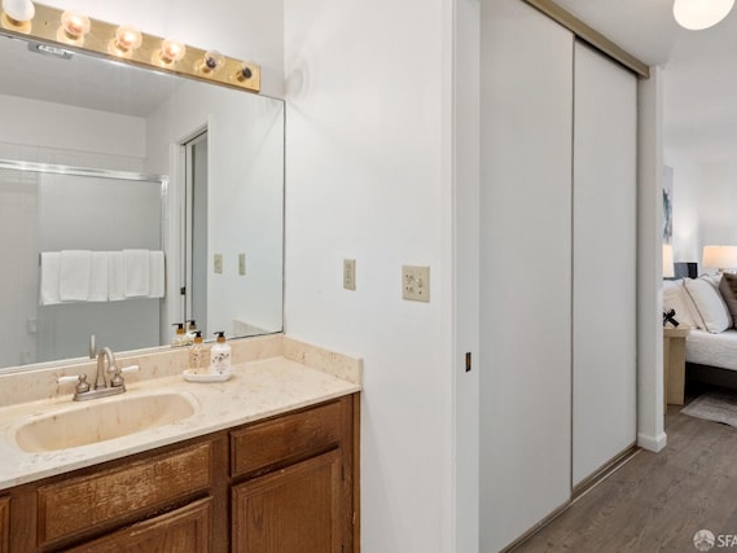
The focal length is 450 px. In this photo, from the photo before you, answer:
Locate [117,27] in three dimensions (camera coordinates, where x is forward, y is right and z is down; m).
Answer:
(1.54, -0.87, -0.86)

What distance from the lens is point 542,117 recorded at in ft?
6.39

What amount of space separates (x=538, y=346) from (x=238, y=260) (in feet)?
4.49

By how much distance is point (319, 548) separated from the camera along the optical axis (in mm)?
1485

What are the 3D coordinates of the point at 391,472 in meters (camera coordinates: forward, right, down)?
(1.50, 0.08, 0.66)

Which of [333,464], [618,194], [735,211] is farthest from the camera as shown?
[735,211]

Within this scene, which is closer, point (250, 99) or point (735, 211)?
point (250, 99)

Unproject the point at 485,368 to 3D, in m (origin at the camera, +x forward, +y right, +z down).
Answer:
(1.69, 0.44, 0.35)

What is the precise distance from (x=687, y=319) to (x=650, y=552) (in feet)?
8.84

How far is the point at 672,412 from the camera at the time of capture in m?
3.45

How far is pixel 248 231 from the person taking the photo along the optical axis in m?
1.98

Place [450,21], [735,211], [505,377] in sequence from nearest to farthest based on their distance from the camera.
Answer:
[450,21], [505,377], [735,211]

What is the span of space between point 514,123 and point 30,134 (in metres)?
1.75

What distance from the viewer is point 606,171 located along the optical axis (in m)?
2.47

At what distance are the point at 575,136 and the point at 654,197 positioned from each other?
91 cm

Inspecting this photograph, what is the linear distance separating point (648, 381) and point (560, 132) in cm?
172

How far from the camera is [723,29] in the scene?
2.34 metres

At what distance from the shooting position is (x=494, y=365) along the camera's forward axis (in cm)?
173

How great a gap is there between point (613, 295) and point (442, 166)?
175 centimetres

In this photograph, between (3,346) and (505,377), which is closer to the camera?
(3,346)

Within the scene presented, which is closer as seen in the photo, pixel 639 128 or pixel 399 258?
pixel 399 258

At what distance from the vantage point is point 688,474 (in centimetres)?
250

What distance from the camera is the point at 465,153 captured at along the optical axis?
52.0 inches
